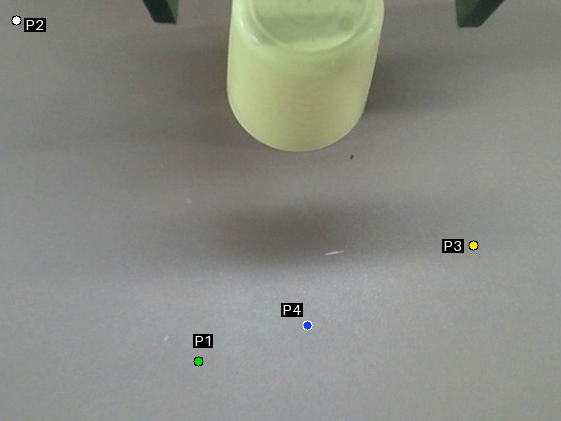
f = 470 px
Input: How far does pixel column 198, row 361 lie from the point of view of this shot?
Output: Pixel column 198, row 361 sits 9.2 in from the camera.
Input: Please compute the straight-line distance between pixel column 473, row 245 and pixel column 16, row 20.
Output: The segment joining pixel column 473, row 245 and pixel column 16, row 20 has a length of 10.8 in.
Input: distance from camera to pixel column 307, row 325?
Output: The scene depth at pixel column 307, row 325 is 9.3 in.
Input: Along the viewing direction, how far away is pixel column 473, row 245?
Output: Seen from the camera, pixel column 473, row 245 lies at a depth of 9.5 in.
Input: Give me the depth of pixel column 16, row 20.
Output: From the viewpoint of this photo, pixel column 16, row 20 is 10.0 in away.
